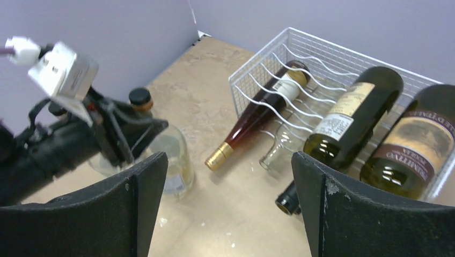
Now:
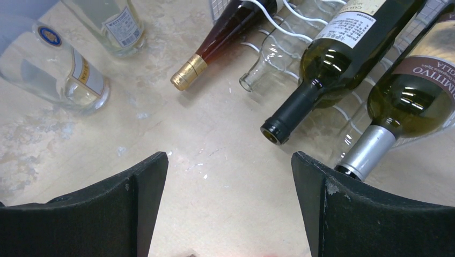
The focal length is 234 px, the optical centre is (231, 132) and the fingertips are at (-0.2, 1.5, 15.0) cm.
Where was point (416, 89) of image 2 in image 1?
[392, 169]
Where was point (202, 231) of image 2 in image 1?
out of view
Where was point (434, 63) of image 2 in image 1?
[401, 150]
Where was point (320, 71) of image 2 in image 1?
[318, 156]
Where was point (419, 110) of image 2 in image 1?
[398, 185]
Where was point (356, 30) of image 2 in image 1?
[339, 127]
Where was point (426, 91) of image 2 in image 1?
[400, 171]
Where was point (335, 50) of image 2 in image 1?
[327, 141]
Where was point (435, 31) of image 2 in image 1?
[401, 124]
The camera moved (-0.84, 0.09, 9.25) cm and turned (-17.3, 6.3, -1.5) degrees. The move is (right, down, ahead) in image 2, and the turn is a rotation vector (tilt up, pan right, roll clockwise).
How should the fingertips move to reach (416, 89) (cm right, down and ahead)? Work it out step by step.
Match in image 1: (392, 169)
Lens distortion: small
With the camera's turn undone = (392, 169) rotated by (17.3, -6.3, 1.5) degrees = (356, 101)
Parallax in x = 356 - 416 = -60 px
Pixels from centre = 356 - 231 = 125 px
Depth = (focal length * move right - pixels from centre * move ahead) / parallax = (234 * (-0.84) - 125 * 9.25) / (-60) = (-196.56 - 1156.25) / (-60) = -1352.81 / (-60) = 22.5 cm
Right of the camera ≈ 18.0 cm
Down from the camera ≈ -4.2 cm
Offset = (right, down, depth) - fingertips = (18.0, -4.2, 22.5) - (-0.2, 1.5, 15.0) = (18.2, -5.7, 7.5) cm
Would closing now pinch that exact spot? no
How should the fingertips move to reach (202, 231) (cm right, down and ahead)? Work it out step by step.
Match in image 1: out of view, so can't triangulate
Depth ≈ 35.3 cm
Right of the camera ≈ -4.5 cm
Down from the camera ≈ 15.1 cm
Offset = (right, down, depth) - fingertips = (-4.5, 15.1, 35.3) - (-0.2, 1.5, 15.0) = (-4.3, 13.6, 20.3) cm
Would closing now pinch that exact spot? no
